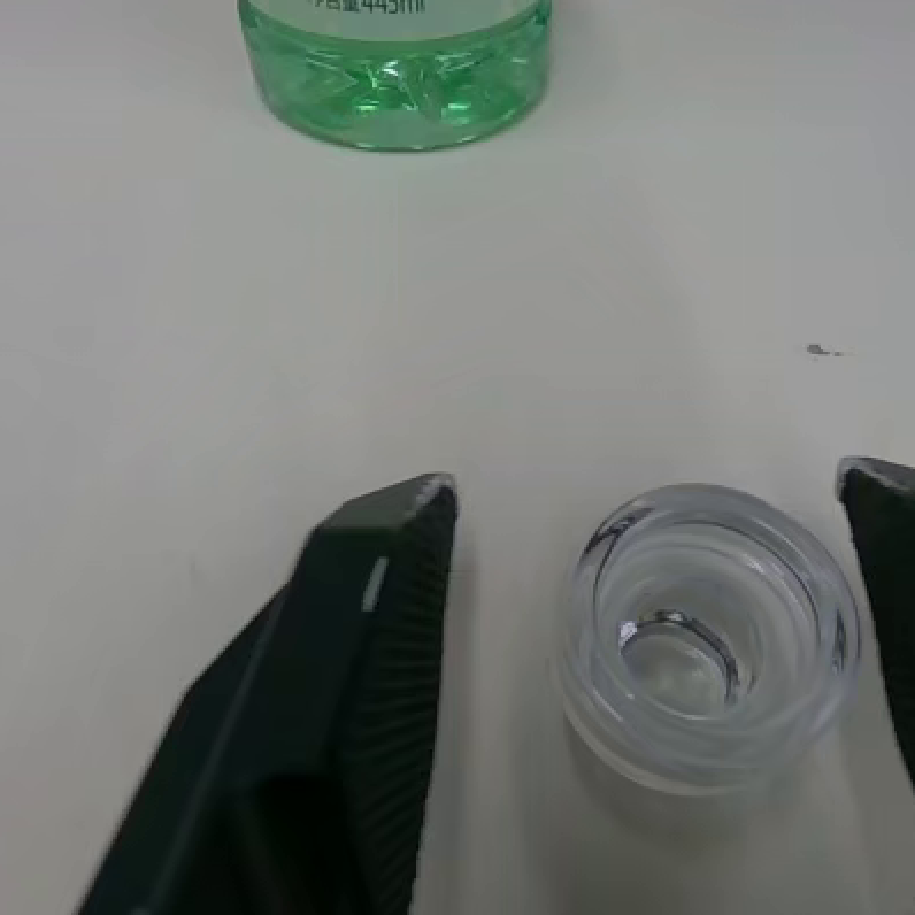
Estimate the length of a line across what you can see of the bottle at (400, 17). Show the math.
Real span ~ 5.7 cm
Edge pixels: (240, 17), (548, 17)
Span in pixels = 548 - 240 = 308 px
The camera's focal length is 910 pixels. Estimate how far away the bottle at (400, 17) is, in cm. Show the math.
Distance from the camera = focal length * real span / span in pixels = 910 * 5.7 / 308 = 16.8 cm
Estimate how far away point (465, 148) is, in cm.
17.6
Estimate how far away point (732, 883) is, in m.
0.09
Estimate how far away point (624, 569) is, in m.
0.10
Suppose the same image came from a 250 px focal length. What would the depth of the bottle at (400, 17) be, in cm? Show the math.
Distance from the camera = focal length * real span / span in pixels = 250 * 5.7 / 308 = 4.6 cm
